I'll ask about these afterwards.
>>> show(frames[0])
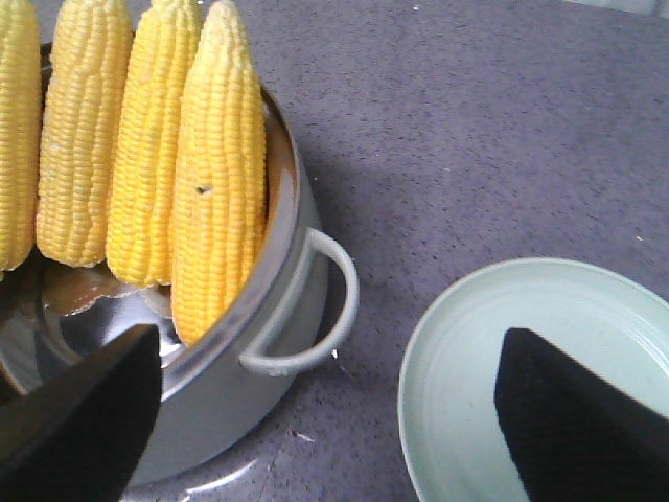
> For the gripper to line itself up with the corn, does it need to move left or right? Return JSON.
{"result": "left"}
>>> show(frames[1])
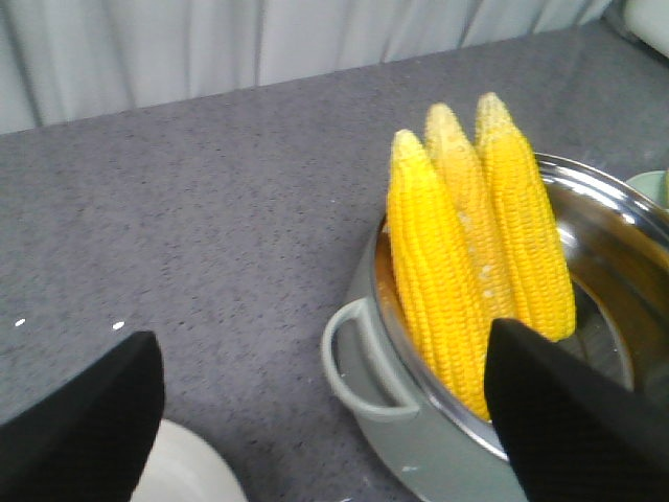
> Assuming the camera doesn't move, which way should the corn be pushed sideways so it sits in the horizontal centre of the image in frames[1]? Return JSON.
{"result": "left"}
